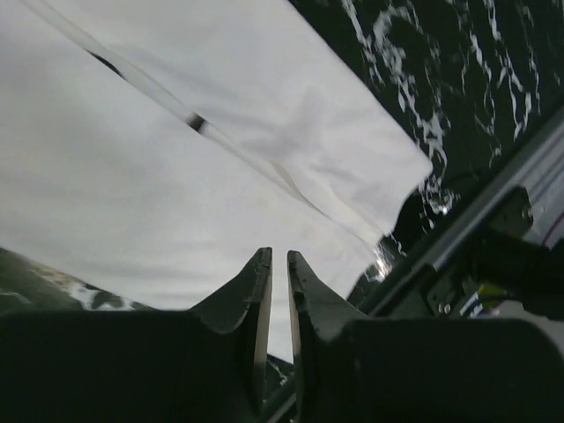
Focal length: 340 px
[INFO] fingertips → the white cloth near (152, 211): 12.5cm
